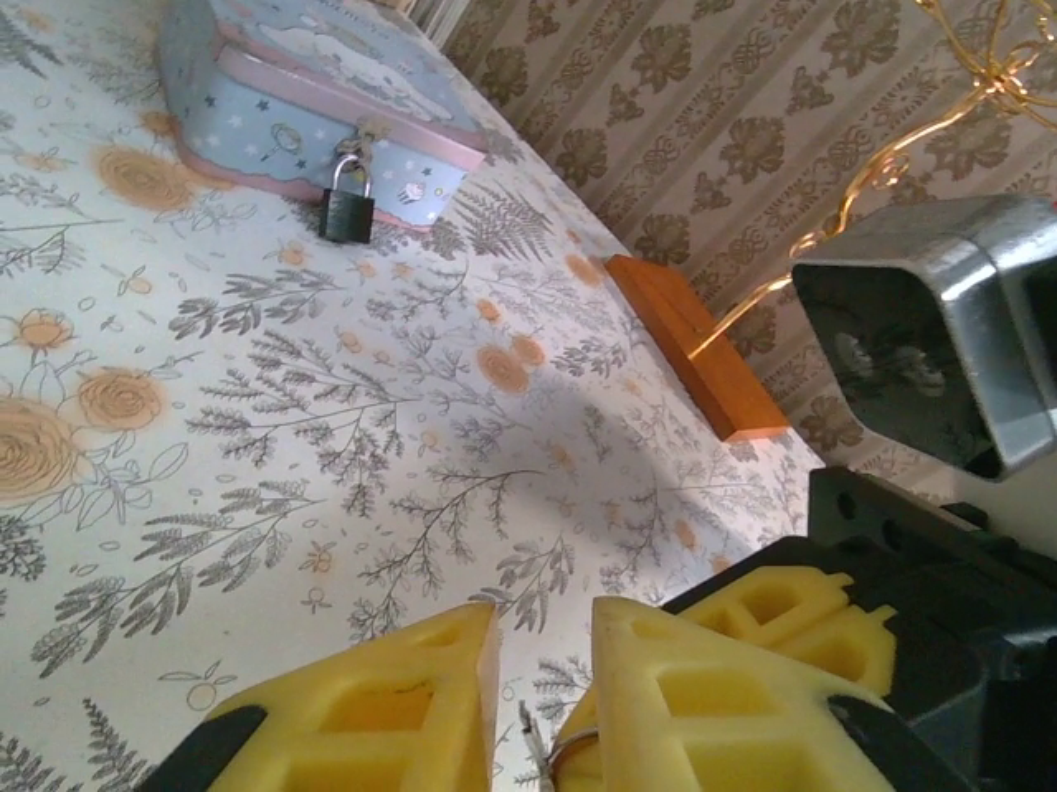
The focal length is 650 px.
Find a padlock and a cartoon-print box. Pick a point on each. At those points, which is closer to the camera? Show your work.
Padlock: pixel (347, 215), depth: about 38.2 cm
Cartoon-print box: pixel (273, 81), depth: about 32.5 cm
Comparison: 32.5 < 38.2
Closer to the camera: cartoon-print box
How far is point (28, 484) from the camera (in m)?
0.207
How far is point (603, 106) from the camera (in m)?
0.732
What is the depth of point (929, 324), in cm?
9.9
